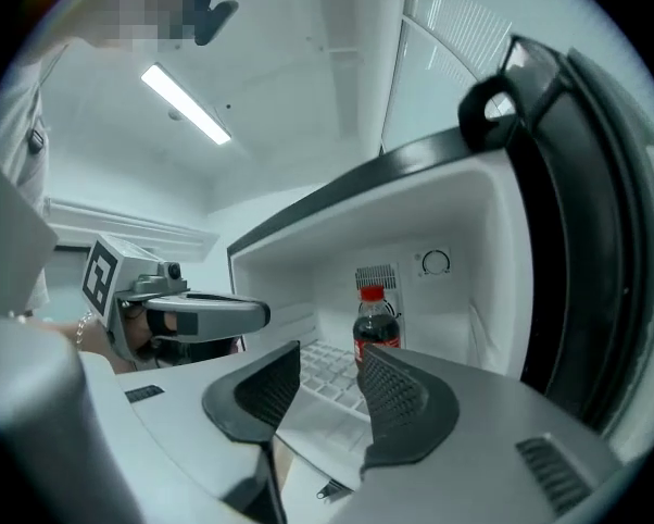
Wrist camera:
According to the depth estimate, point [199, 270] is 2.49 metres from the camera.
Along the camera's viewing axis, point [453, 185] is 0.07 metres out.
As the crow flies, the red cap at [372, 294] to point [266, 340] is 0.26 metres.
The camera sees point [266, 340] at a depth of 0.32 metres.
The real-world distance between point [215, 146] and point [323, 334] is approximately 3.08 metres.
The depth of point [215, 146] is 1.98 metres.
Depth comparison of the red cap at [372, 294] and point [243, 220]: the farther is point [243, 220].
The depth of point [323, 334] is 0.43 metres.
